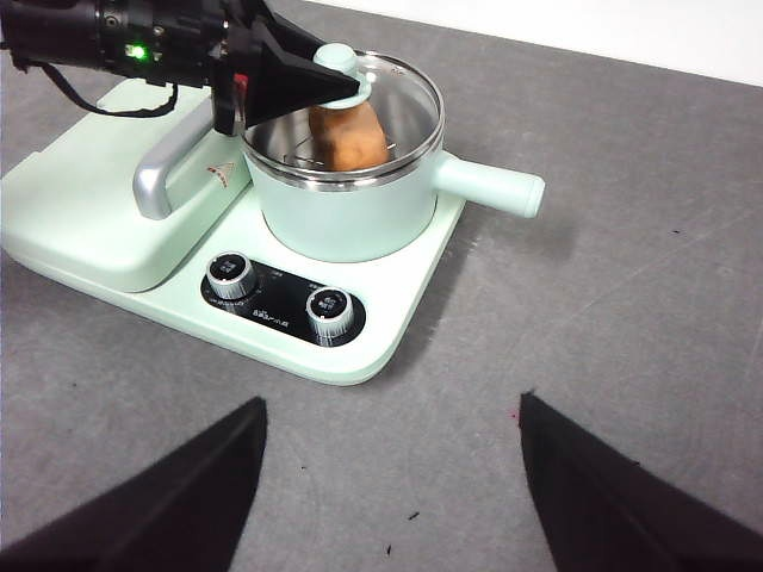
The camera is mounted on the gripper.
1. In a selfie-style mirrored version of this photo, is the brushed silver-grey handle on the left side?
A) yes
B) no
B) no
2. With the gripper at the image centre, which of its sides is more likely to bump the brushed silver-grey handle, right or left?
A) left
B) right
A) left
